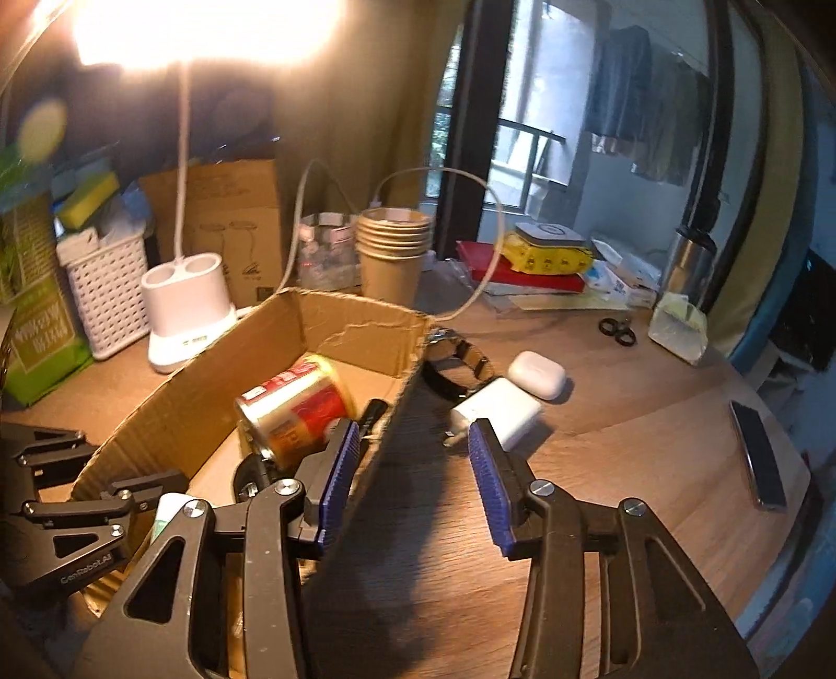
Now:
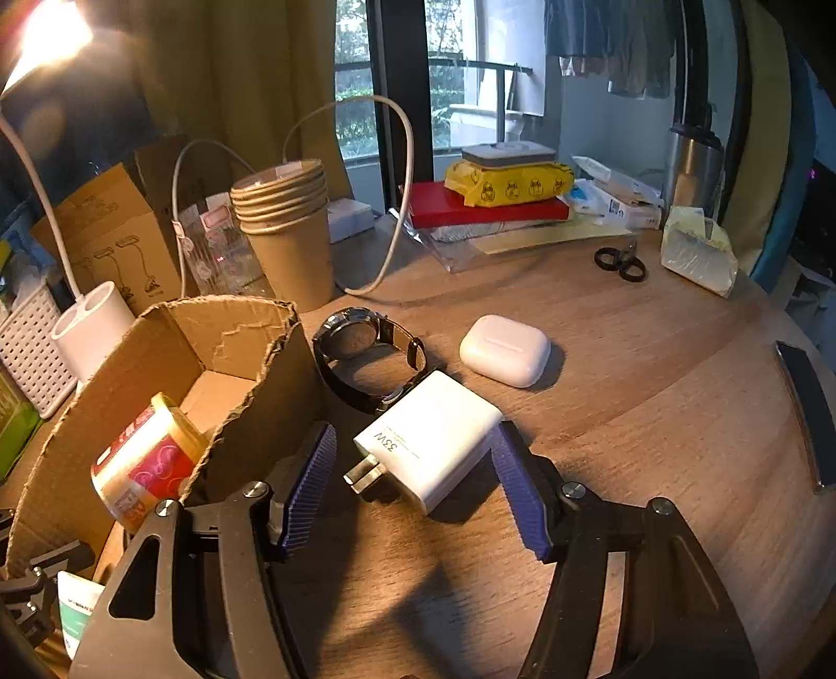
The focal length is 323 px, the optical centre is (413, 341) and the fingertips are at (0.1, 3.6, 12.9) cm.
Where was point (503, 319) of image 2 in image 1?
[538, 355]
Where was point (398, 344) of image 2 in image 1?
[469, 359]
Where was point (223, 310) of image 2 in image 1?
[360, 308]
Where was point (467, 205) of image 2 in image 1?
[514, 269]
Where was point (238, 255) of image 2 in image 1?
[333, 265]
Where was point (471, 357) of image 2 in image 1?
[516, 376]
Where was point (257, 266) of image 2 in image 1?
[356, 280]
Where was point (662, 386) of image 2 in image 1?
[638, 414]
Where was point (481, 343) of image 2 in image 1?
[524, 367]
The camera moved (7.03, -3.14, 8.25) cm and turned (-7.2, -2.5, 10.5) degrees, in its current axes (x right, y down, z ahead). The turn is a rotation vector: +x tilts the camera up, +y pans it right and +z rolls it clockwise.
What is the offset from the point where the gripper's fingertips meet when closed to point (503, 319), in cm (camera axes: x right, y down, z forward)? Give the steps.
Same point in image 1: (538, 355)
Lens distortion: too large to triangulate
Estimated depth ≈ 19.9 cm
Right of the camera ≈ 5.7 cm
Down from the camera ≈ -1.4 cm
Offset = (right, down, depth) - fingertips = (5.7, -1.4, 19.9) - (0.1, 3.6, 12.9) = (5.6, -5.0, 7.0) cm
Between the fingers? no
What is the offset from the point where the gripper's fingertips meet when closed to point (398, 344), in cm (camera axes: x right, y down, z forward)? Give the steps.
Same point in image 1: (469, 359)
Lens distortion: small
With the camera's turn undone = (469, 359) rotated by (7.2, 2.5, -10.5) degrees = (482, 307)
Parallax in x = 482 - 398 = 84 px
Pixels from centre = 482 - 413 = 69 px
Depth = (focal length × move right - pixels from centre × move ahead) / parallax = (323 × 7.03 - 69 × 8.25) / 84 = (2270.69 - 569.25) / 84 = 1701.44 / 84 = 20.3 cm
Right of the camera = (x - centre x) × depth / focal length = (398 - 413) × 20.3 / 323 = -0.9 cm
Down from the camera = (y - centre y) × depth / focal length = (344 - 341) × 20.3 / 323 = 0.2 cm
Offset = (right, down, depth) - fingertips = (-0.9, 0.2, 20.3) - (0.1, 3.6, 12.9) = (-1.0, -3.4, 7.4) cm
Between the fingers? no
